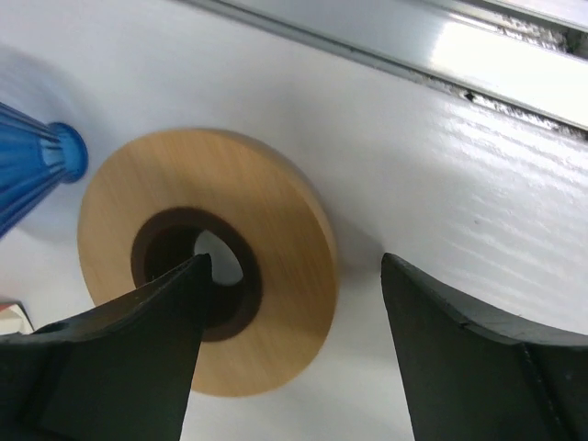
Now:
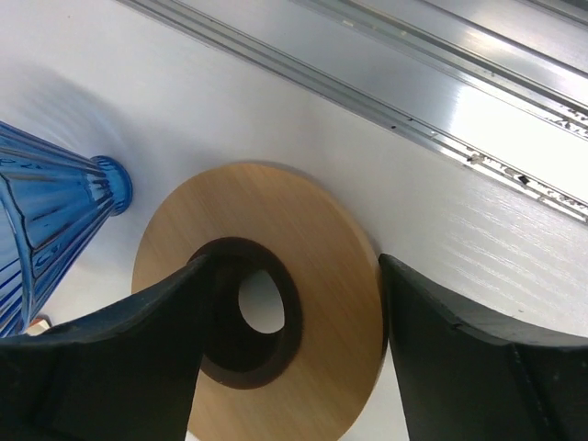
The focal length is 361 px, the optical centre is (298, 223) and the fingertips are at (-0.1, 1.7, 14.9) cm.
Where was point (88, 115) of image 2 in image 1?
[38, 83]
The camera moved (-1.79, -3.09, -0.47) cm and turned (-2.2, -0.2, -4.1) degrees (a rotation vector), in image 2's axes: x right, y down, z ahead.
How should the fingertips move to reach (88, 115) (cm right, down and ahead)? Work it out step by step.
Match in image 1: (38, 83)
Lens distortion: small
Without the rotation = (38, 83) rotated by (2.2, 0.2, 4.1) degrees = (47, 49)
Disparity in y = 49 − 115 = -66 px
Pixels from centre = 49 − 223 = -174 px
Depth = (focal length × move down − pixels from centre × move ahead) ÷ disparity = (361 × (-3.09) − (-174) × (-0.47)) ÷ (-66) = (-1115.49 − 81.78) ÷ (-66) = -1197.27 ÷ (-66) = 18.1 cm
Right of the camera = (x − centre x) × depth ÷ focal length = (88 − 298) × 18.1 ÷ 361 = -10.5 cm
Down from the camera = (y − centre y) × depth ÷ focal length = (115 − 223) × 18.1 ÷ 361 = -5.4 cm
Offset = (right, down, depth) − fingertips = (-10.5, -5.4, 18.1) − (-0.1, 1.7, 14.9) = (-10.4, -7.1, 3.2) cm
Between the fingers? no
